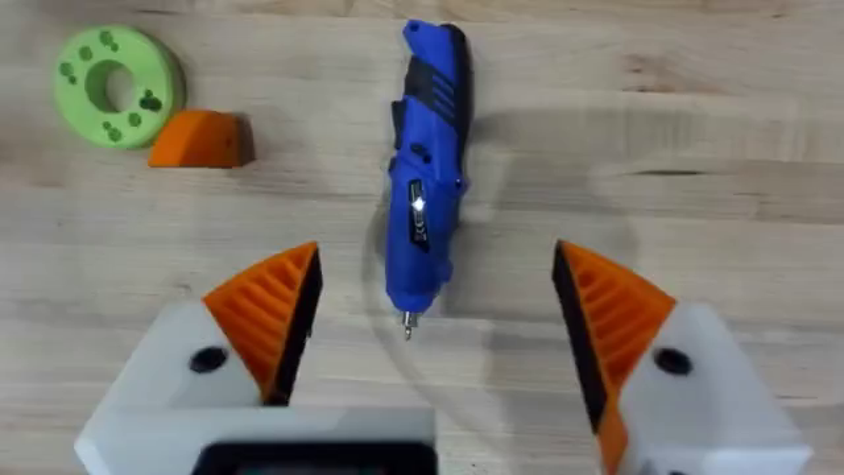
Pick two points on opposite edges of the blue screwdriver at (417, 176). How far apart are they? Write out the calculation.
Real span: about 5.4 cm
Endpoints: (389, 175), (465, 179)
Apparent span = sqrt((465 - 389)^2 + (179 - 175)^2) = 76 px
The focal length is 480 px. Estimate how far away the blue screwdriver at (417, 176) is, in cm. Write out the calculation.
Distance = focal length * real span / apparent span = 480 * 5.4 / 76 = 34.1 cm
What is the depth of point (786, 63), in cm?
34.9
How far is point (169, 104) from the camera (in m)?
0.352
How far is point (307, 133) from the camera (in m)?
0.369
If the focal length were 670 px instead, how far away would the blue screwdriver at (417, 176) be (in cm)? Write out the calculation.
Distance = focal length * real span / apparent span = 670 * 5.4 / 76 = 47.6 cm
